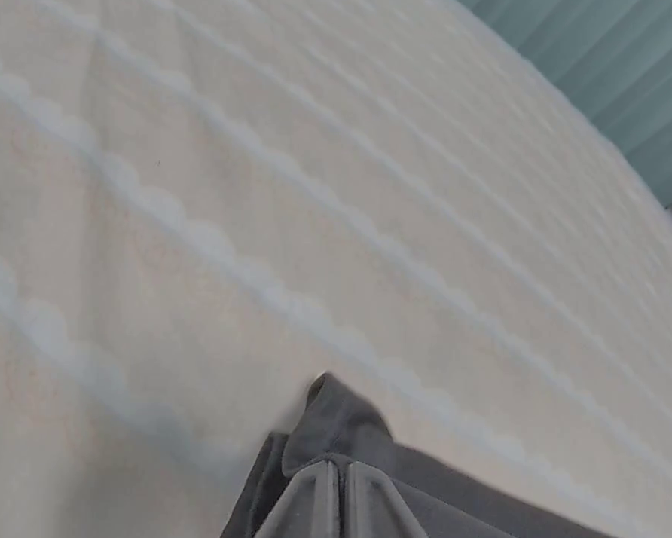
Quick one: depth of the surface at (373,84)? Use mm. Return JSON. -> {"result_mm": 351}
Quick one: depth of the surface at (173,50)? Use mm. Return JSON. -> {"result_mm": 237}
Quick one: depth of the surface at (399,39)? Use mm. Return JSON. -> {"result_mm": 464}
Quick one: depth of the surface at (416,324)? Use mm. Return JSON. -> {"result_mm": 222}
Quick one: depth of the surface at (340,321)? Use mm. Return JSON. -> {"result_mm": 196}
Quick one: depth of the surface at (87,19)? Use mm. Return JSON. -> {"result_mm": 211}
